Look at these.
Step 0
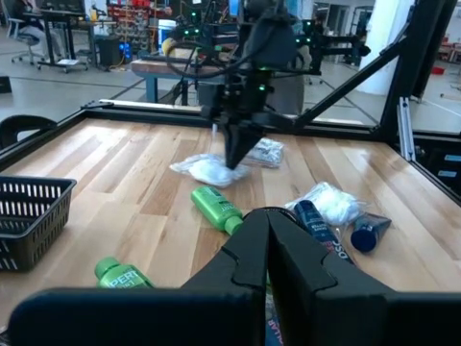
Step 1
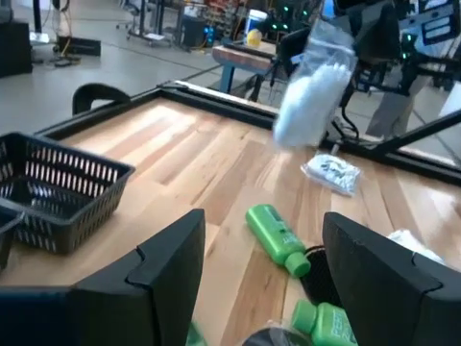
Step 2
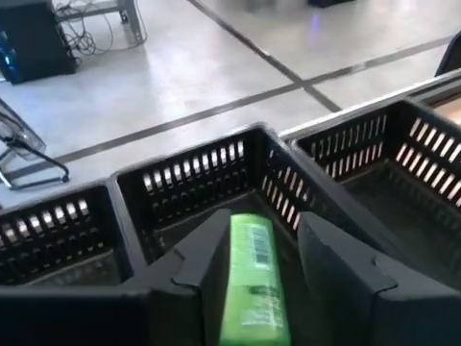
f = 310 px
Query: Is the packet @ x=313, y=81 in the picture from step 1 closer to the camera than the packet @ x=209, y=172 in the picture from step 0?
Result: Yes
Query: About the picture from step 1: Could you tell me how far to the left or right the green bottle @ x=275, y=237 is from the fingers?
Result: Right by 0.031 meters
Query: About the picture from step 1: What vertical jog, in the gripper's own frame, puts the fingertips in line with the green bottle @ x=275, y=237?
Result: Down by 0.121 meters
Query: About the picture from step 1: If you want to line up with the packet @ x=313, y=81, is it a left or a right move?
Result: Right
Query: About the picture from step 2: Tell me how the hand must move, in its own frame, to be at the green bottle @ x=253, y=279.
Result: Left by 0.001 meters, then down by 0.056 meters, then forward by 0.044 meters
